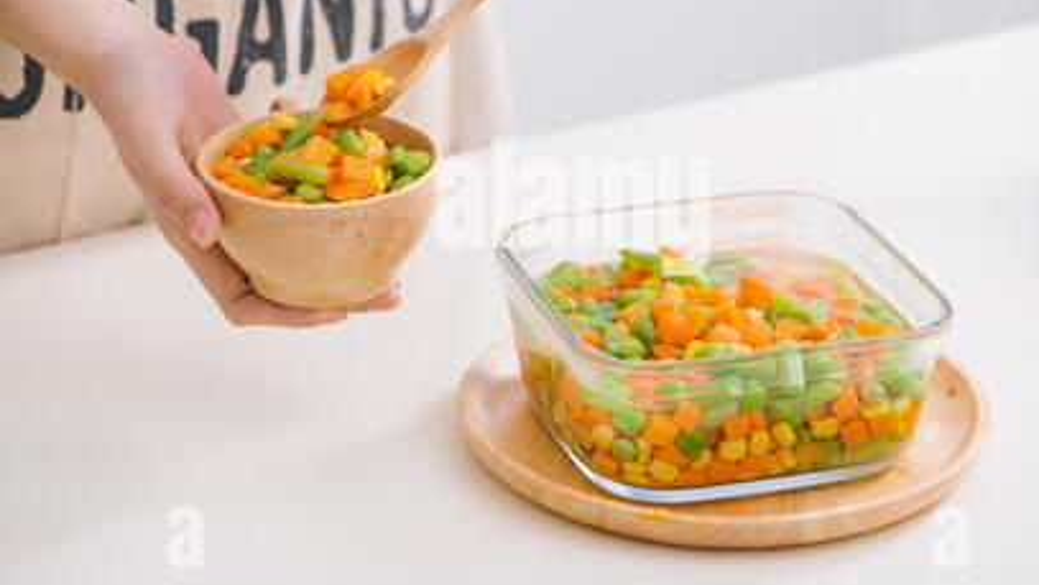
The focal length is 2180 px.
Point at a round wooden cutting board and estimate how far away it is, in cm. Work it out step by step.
Pixel: (723, 519)
Edge pixels: (473, 448), (953, 484)
Span in the image = sqrt((953 - 473)^2 + (484 - 448)^2) = 481 px
Real span: about 20.7 cm
Distance = focal length * real span / span in the image = 2180 * 20.7 / 481 = 93.8 cm
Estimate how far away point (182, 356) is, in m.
1.065
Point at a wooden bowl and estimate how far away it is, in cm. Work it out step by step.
Pixel: (322, 231)
Edge pixels: (220, 236), (427, 223)
Span in the image = sqrt((427 - 220)^2 + (236 - 223)^2) = 207 px
Real span: about 8.9 cm
Distance = focal length * real span / span in the image = 2180 * 8.9 / 207 = 93.7 cm
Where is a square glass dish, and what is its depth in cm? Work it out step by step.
Pixel: (736, 387)
Edge pixels: (516, 346), (935, 356)
Span in the image = sqrt((935 - 516)^2 + (356 - 346)^2) = 419 px
Real span: about 17.8 cm
Distance = focal length * real span / span in the image = 2180 * 17.8 / 419 = 92.6 cm
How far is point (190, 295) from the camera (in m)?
1.127
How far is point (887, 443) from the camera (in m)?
0.935
